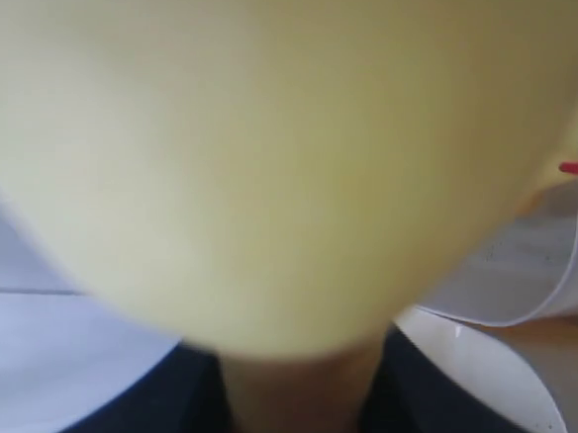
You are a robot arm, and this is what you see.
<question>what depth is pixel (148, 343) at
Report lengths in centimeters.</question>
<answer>Approximately 58.8 centimeters</answer>
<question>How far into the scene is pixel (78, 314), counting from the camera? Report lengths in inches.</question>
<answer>Approximately 21.9 inches</answer>
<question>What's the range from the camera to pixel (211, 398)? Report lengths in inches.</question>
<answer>Approximately 3.0 inches</answer>
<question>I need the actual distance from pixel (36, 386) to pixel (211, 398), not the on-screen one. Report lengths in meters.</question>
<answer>Approximately 0.553 meters</answer>
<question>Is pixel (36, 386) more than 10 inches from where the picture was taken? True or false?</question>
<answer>True</answer>
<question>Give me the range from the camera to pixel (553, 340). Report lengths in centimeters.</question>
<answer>Approximately 25.3 centimeters</answer>
